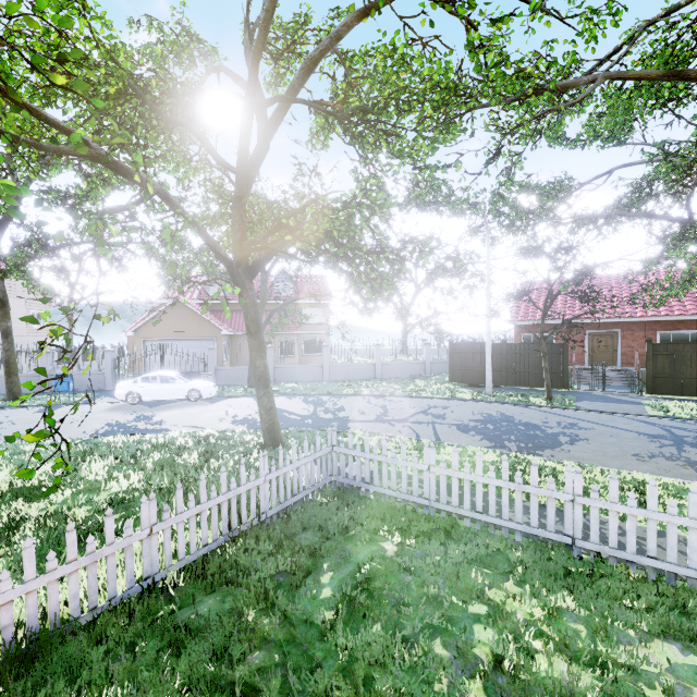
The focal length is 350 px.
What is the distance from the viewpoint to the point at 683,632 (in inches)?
134

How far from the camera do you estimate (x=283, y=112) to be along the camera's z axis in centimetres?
853

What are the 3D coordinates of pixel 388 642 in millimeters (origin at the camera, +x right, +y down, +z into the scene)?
(367, 2711, 3219)

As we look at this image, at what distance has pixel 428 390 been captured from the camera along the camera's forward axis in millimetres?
18672

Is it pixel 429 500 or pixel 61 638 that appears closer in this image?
pixel 61 638

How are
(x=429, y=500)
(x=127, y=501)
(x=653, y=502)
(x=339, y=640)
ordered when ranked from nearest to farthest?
(x=339, y=640)
(x=653, y=502)
(x=429, y=500)
(x=127, y=501)

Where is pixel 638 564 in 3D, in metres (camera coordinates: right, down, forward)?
(3.73, 2.78, 4.48)

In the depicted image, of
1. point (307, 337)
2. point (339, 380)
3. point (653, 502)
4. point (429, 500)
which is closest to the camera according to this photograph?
point (653, 502)

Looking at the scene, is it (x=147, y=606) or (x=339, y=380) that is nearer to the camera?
(x=147, y=606)

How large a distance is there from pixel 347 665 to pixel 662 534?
200 inches

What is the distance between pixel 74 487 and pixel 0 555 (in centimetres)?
206

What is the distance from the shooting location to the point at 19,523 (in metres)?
5.60

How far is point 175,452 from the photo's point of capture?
8719 mm

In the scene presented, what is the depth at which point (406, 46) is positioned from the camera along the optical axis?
28.9 feet

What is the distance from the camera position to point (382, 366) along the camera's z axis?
2456 cm

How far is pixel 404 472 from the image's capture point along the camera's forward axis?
19.7 feet

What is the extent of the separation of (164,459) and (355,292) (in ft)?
18.8

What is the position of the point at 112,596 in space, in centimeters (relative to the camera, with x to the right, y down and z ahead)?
(-251, 263, 370)

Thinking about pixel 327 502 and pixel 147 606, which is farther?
pixel 327 502

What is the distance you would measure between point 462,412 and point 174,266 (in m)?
12.5

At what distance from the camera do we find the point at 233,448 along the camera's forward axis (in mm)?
9312

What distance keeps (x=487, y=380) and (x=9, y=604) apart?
54.7ft

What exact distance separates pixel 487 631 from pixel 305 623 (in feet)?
5.88
